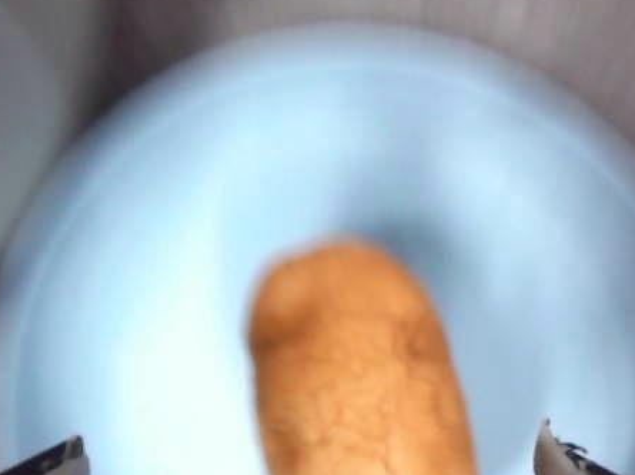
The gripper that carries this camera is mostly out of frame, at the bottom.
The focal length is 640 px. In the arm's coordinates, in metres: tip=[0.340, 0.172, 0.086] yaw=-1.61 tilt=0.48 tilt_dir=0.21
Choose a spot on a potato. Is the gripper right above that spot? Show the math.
Potato: at (364, 412)
Spot straight below the gripper: (325, 446)
Offset right in the picture ≈ 0.010 m
Offset up in the picture ≈ 0.008 m
Picture right, in the arm's axes = (cos(yaw), sin(yaw)) = (cos(-1.61), sin(-1.61)) = (-0.039, -0.999)
Picture up, in the arm's axes = (-sin(yaw), cos(yaw)) = (0.999, -0.039)
Move = offset right * picture right + offset up * picture up = 0.010 * (-0.039, -0.999) + 0.008 * (0.999, -0.039) = (0.008, -0.010) m
Goal = tip + move = (0.340, 0.172) + (0.008, -0.010) = (0.348, 0.162) m
Length of the move = sqrt(0.008^2 + (-0.010)^2) = 0.013 m
Lined up (within 0.02 m)? 0.013 < 0.02, so yes
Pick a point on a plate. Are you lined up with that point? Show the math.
Plate: at (136, 317)
Spot straight below the gripper: (325, 446)
Offset right in the picture ≈ -0.067 m
Offset up in the picture ≈ 0.036 m
Picture right, in the arm's axes = (cos(yaw), sin(yaw)) = (cos(-1.61), sin(-1.61)) = (-0.039, -0.999)
Picture up, in the arm's axes = (-sin(yaw), cos(yaw)) = (0.999, -0.039)
Move = offset right * picture right + offset up * picture up = -0.067 * (-0.039, -0.999) + 0.036 * (0.999, -0.039) = (0.039, 0.066) m
Goal = tip + move = (0.340, 0.172) + (0.039, 0.066) = (0.379, 0.238) m
Length of the move = sqrt(0.039^2 + 0.066^2) = 0.077 m
Lined up (within 0.02 m)? 0.077 >= 0.02, so no
